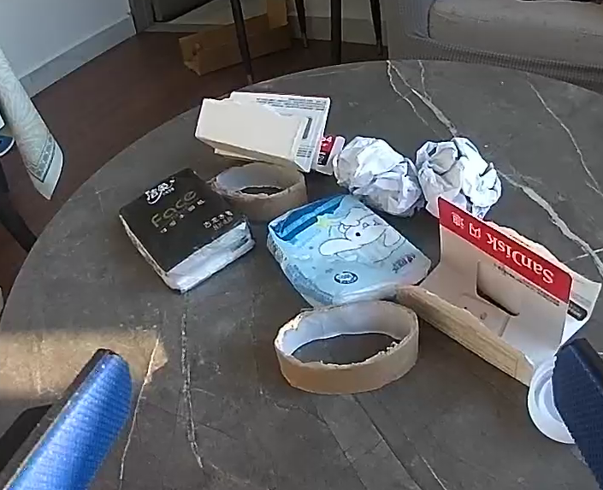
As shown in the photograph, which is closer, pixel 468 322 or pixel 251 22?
pixel 468 322

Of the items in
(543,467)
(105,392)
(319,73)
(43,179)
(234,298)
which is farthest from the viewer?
(43,179)

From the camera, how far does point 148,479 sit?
197 millimetres

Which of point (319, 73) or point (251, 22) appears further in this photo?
point (251, 22)

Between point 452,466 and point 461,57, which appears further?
point 461,57

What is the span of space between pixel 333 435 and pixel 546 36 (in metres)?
1.006

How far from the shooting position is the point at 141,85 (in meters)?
1.830

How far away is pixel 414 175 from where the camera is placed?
0.891 ft

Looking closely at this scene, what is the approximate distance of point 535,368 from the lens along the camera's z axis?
0.189 m

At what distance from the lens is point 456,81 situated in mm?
417

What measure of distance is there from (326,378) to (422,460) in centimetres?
5.2

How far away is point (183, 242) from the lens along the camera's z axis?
0.898ft

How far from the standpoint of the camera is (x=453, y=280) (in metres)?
0.248

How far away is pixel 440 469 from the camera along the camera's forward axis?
185 millimetres

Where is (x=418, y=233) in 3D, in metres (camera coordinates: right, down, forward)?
(0.065, -0.006, 0.286)

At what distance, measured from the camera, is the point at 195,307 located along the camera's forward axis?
0.881 ft

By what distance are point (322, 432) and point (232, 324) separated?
0.247ft

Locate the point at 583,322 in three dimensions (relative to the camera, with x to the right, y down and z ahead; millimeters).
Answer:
(131, 39, 219)

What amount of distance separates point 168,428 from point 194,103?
61.30 inches

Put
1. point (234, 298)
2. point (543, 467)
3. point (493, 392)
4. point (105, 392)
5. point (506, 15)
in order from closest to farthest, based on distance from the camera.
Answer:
1. point (105, 392)
2. point (543, 467)
3. point (493, 392)
4. point (234, 298)
5. point (506, 15)

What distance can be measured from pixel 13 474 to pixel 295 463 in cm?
14.5

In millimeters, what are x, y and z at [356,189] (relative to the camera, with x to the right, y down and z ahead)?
(30, -30, 284)

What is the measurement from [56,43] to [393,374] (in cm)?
234.2
